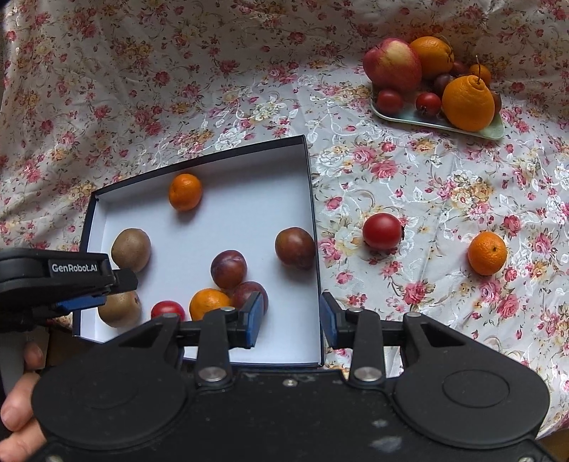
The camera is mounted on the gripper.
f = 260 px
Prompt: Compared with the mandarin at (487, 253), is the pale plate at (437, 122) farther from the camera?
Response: yes

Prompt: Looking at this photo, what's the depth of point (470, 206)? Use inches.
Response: 9.1 inches

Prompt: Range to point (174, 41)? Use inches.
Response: 11.8 inches

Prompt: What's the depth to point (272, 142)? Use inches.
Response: 10.1 inches

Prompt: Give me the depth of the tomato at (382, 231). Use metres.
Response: 0.219 metres

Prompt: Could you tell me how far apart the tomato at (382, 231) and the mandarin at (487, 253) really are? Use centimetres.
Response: 10.1 centimetres

